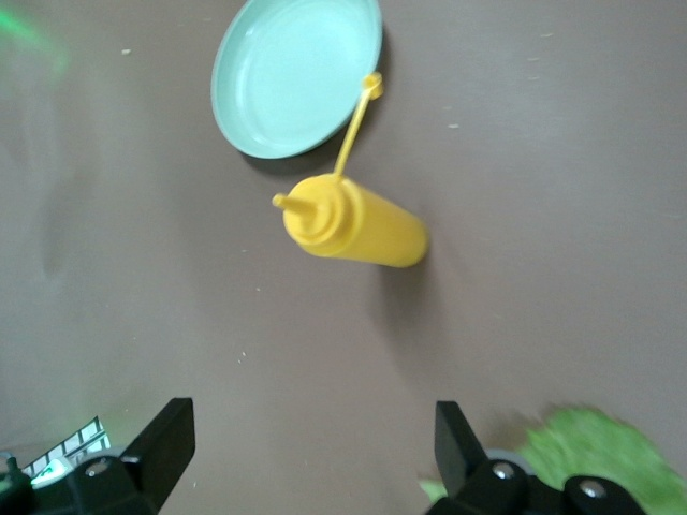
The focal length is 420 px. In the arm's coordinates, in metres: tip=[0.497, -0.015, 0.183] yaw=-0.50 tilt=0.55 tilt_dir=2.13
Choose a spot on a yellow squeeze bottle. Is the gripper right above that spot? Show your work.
Yellow squeeze bottle: at (335, 217)
Going straight down, the gripper lands at: (442, 362)
Offset right in the picture: about -0.013 m
Offset up in the picture: about 0.089 m
Picture right, in the arm's axes = (cos(yaw), sin(yaw)) = (cos(-0.50), sin(-0.50)) = (0.878, -0.479)
Picture up, in the arm's axes = (-sin(yaw), cos(yaw)) = (0.479, 0.878)
Move = offset right * picture right + offset up * picture up = -0.013 * (0.878, -0.479) + 0.089 * (0.479, 0.878) = (0.031, 0.084) m
Goal = tip + move = (0.497, -0.015) + (0.031, 0.084) = (0.528, 0.069) m
Distance to move = sqrt(0.031^2 + 0.084^2) = 0.090 m
Lined up (within 0.02 m)? 0.090 >= 0.02, so no
